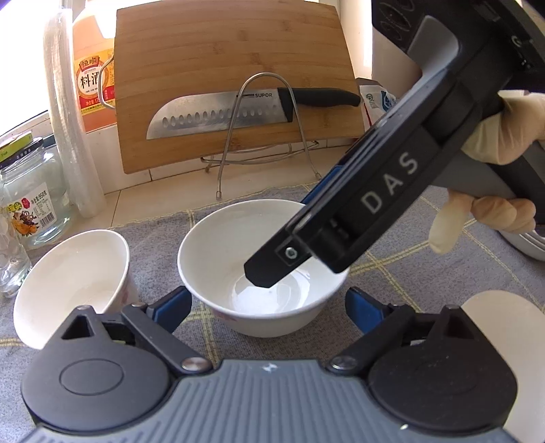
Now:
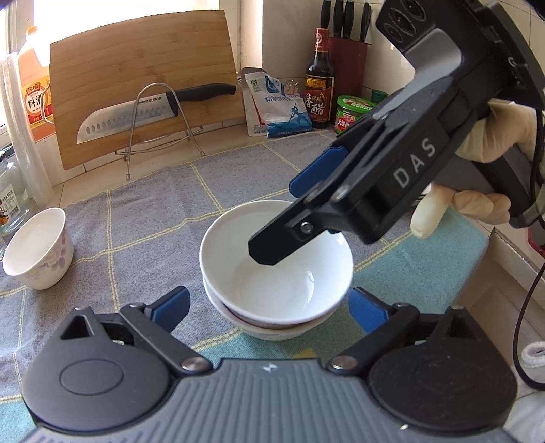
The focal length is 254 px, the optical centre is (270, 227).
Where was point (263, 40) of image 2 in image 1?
[374, 50]
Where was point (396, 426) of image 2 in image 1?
on the gripper
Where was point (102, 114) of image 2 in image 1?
[189, 103]
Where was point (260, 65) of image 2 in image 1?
[369, 78]
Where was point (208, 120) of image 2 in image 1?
[327, 134]
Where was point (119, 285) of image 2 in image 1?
hidden
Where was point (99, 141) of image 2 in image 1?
[181, 141]
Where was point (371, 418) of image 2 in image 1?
on the gripper
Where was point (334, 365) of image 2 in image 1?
on the gripper
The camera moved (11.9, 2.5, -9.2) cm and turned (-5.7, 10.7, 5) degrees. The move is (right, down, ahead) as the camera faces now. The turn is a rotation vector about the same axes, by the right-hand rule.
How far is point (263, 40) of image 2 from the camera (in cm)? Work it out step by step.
Same point in image 1: (374, 50)
Lens distortion: too large to triangulate
Estimated depth ≈ 46.9 cm
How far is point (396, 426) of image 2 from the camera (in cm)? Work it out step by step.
Same point in image 1: it moves with the camera, so can't triangulate
Estimated depth ≈ 3.5 cm
